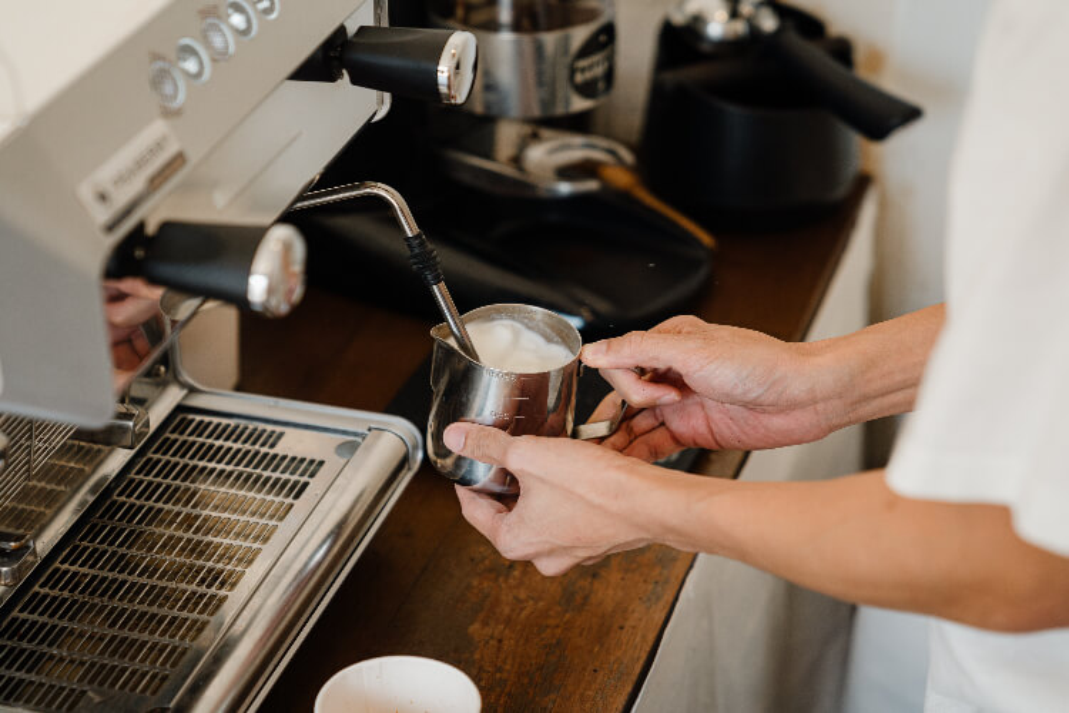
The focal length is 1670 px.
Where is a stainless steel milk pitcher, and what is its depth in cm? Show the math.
Location: (499, 394)
Endpoints: (438, 468), (562, 317)
Size in pixels = sqrt((562 - 438)^2 + (468 - 317)^2) = 195 px
Physical size: about 11.1 cm
Depth = focal length * physical size / size in pixels = 1670 * 11.1 / 195 = 95.1 cm
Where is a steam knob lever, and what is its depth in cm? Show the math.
Location: (223, 263)
Endpoints: (113, 255), (304, 271)
Size in pixels = sqrt((304 - 113)^2 + (271 - 255)^2) = 192 px
Physical size: about 8.5 cm
Depth = focal length * physical size / size in pixels = 1670 * 8.5 / 192 = 73.9 cm
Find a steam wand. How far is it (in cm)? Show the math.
Location: (414, 244)
Endpoints: (347, 184), (478, 360)
Size in pixels = sqrt((478 - 347)^2 + (360 - 184)^2) = 219 px
Physical size: about 12.1 cm
Depth = focal length * physical size / size in pixels = 1670 * 12.1 / 219 = 92.3 cm
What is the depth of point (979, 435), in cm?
74.4
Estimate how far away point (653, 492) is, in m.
0.900
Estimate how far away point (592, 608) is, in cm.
106.0
